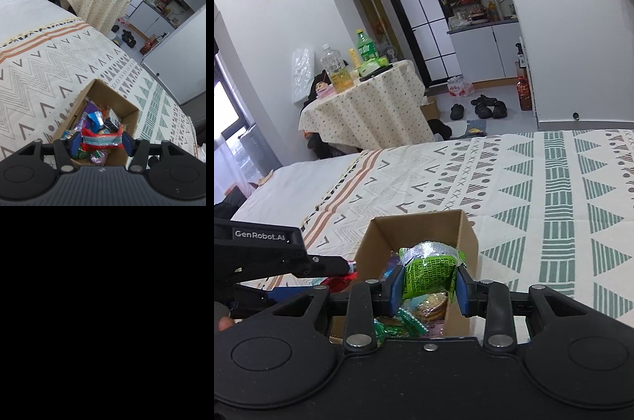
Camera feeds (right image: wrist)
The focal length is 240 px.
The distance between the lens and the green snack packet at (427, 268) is 124 millimeters.
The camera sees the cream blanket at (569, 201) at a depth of 391 millimeters.
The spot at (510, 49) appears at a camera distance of 2022 millimeters.
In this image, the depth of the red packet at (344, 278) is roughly 206 millimeters.
